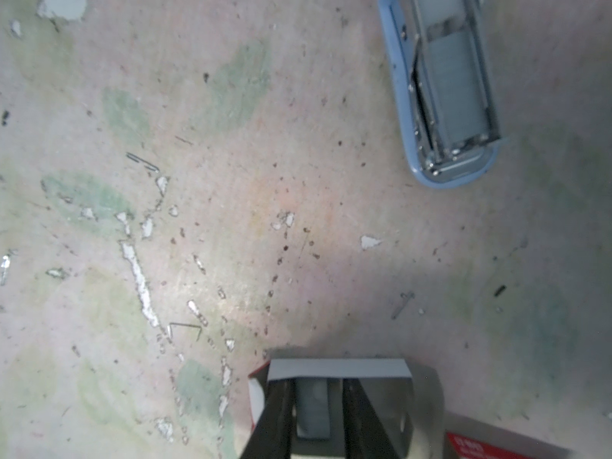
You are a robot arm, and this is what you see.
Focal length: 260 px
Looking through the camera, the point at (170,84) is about 9 centimeters away.
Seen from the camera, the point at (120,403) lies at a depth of 11 centimeters.
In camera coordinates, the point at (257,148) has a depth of 9 centimeters.
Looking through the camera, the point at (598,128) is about 8 centimeters away.
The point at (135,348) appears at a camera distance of 10 centimeters.
